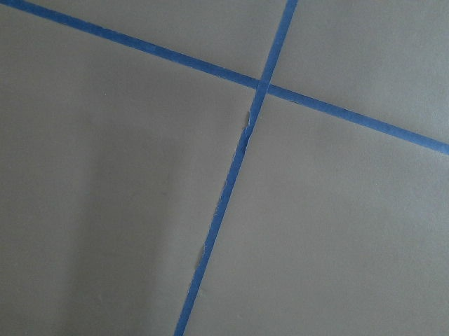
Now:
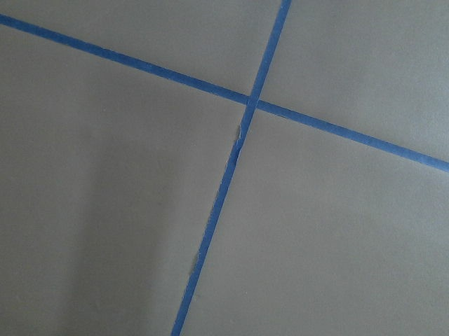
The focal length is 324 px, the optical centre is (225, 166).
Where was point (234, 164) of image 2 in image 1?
[243, 153]
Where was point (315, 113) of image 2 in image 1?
[329, 98]
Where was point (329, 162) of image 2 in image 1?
[343, 151]
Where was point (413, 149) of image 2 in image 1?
[434, 138]
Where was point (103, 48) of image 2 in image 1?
[104, 28]
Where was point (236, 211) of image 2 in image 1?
[244, 202]
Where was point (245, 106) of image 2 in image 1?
[254, 90]
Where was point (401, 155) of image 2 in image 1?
[421, 144]
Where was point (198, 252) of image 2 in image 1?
[205, 244]
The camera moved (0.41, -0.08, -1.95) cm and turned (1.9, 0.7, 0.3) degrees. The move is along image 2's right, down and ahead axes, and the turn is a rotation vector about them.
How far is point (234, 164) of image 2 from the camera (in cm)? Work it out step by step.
Same point in image 1: (243, 153)
Lens distortion: small
Without the rotation = (243, 153) rotated by (-1.9, -0.7, -0.3) degrees = (239, 164)
Shift in x = 239 - 234 = 5 px, too small to triangulate
Depth by eye: about 35.9 cm
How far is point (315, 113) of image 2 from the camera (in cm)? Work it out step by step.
Same point in image 1: (329, 98)
Lens distortion: small
Without the rotation = (329, 98) rotated by (-1.9, -0.7, -0.3) degrees = (324, 109)
Shift in x = 324 - 315 = 9 px, too small to triangulate
Depth by eye: about 35.7 cm
